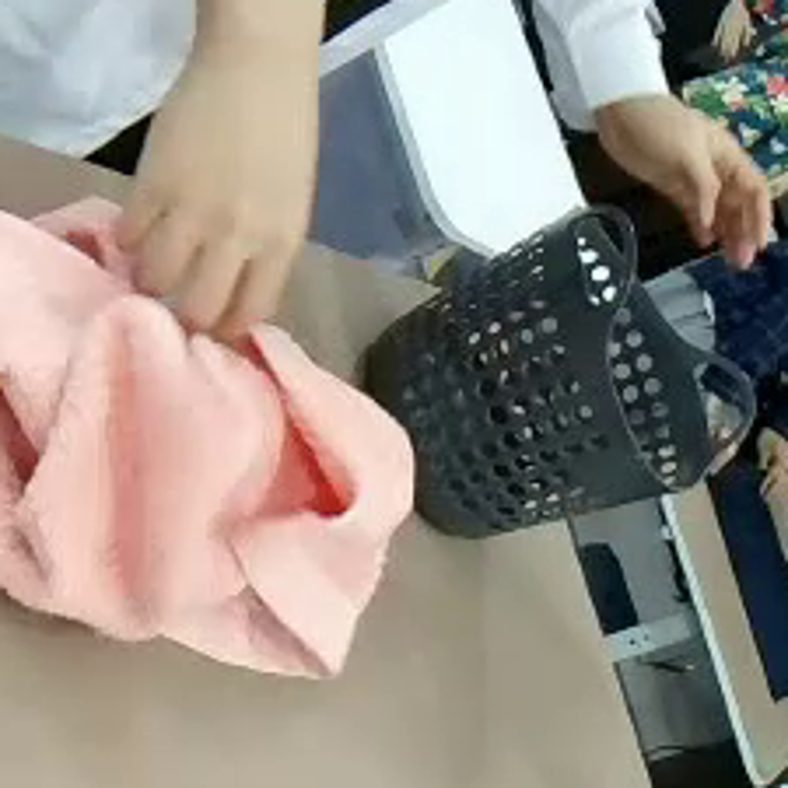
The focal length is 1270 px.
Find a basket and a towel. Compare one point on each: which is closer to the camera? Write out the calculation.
Basket: pixel (548, 397), depth ≈ 90.5 cm
Towel: pixel (166, 485), depth ≈ 56.4 cm
Comparison: 56.4 < 90.5
Answer: towel
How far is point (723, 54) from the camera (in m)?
3.301
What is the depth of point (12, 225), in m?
0.570
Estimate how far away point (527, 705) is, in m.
1.068
